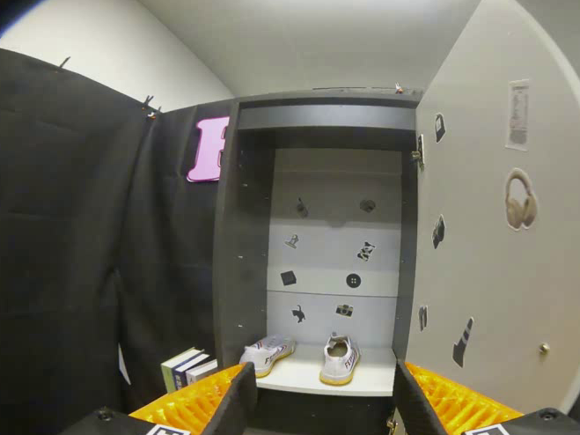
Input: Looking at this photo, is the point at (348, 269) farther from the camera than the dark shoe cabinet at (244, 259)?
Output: Yep
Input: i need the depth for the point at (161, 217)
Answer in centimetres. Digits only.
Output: 83.5
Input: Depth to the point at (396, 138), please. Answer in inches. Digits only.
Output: 23.3
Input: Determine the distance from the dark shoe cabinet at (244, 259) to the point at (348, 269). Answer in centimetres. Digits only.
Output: 27.6
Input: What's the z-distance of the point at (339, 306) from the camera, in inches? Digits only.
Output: 27.6
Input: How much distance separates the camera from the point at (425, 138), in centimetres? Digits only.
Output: 45.6
